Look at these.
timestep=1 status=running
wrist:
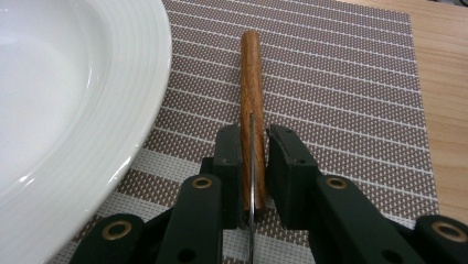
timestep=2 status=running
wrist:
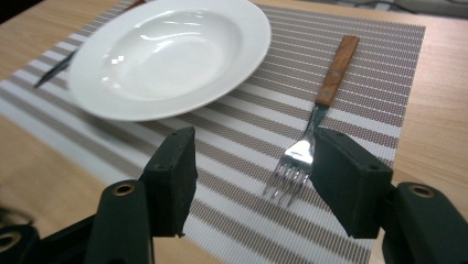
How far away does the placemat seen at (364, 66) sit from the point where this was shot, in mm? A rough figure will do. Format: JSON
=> {"result_mm": 231}
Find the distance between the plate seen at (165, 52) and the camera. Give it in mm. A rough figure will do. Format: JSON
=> {"result_mm": 285}
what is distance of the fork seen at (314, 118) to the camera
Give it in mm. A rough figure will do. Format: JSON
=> {"result_mm": 202}
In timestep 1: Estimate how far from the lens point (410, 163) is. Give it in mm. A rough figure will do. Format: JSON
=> {"result_mm": 112}
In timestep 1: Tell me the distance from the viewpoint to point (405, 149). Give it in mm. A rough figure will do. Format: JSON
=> {"result_mm": 115}
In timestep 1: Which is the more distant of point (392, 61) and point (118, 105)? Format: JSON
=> {"result": "point (392, 61)"}
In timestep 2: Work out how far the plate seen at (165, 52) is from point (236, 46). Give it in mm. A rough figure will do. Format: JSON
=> {"result_mm": 91}
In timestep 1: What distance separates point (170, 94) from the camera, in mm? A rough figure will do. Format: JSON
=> {"result_mm": 128}
